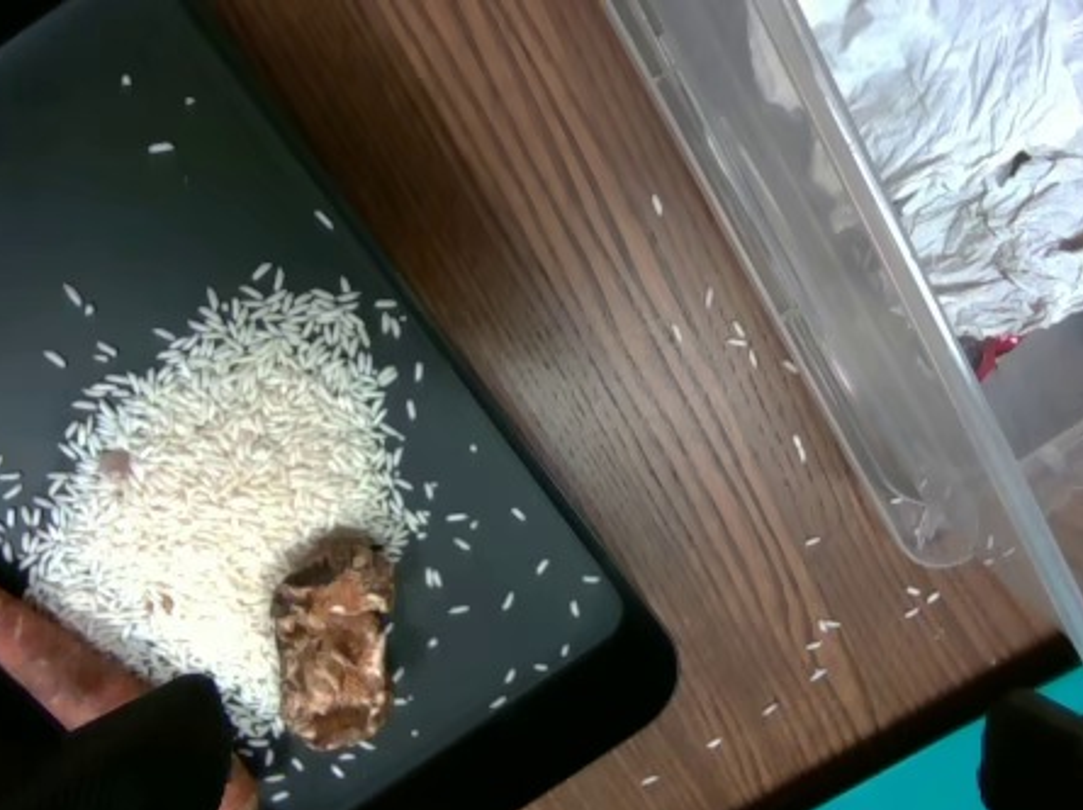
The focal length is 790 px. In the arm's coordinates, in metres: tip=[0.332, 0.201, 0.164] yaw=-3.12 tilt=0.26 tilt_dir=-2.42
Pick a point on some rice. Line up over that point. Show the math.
Rice: at (251, 463)
Spot straight below the gripper: (500, 395)
Gap right in the picture ≈ -0.076 m
Gap up in the picture ≈ -0.017 m
Picture right, in the arm's axes = (cos(yaw), sin(yaw)) = (cos(-3.12), sin(-3.12)) = (-1.000, -0.022)
Picture up, in the arm's axes = (-sin(yaw), cos(yaw)) = (0.022, -1.000)
Move = gap right · picture right + gap up · picture up = -0.076 · (-1.000, -0.022) + (-0.017) · (0.022, -1.000) = (0.076, 0.019) m
New position = tip + move = (0.332, 0.201) + (0.076, 0.019) = (0.408, 0.220) m
Length of the move = √(0.076² + 0.019²) = 0.078 m
Lined up before moving (within 0.02 m)? 0.078 ≥ 0.02, so no
